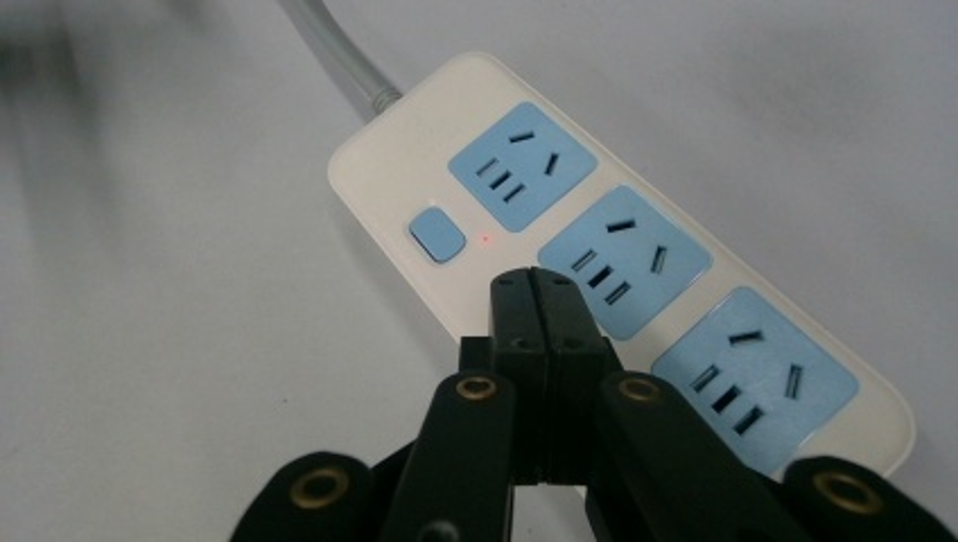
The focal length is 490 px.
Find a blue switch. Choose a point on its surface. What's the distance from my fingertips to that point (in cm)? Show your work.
Where the fingertips would meet: pixel (517, 299), depth ≈ 11.2 cm
Blue switch: pixel (434, 229), depth ≈ 14.7 cm
Ahead = object depth - fingertip depth = 14.7 - 11.2 = 3.5 cm
Right of the fingertips ≈ -2.2 cm
Down from the fingertips ≈ -1.9 cm
Distance = √(ahead² + right² + down²) = √(3.5² + (-2.2)² + (-1.9)²) = 4.5 cm
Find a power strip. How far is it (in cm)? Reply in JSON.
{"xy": [484, 188], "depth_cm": 14.8}
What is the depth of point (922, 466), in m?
0.128
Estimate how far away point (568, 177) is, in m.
0.143
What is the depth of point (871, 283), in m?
0.145
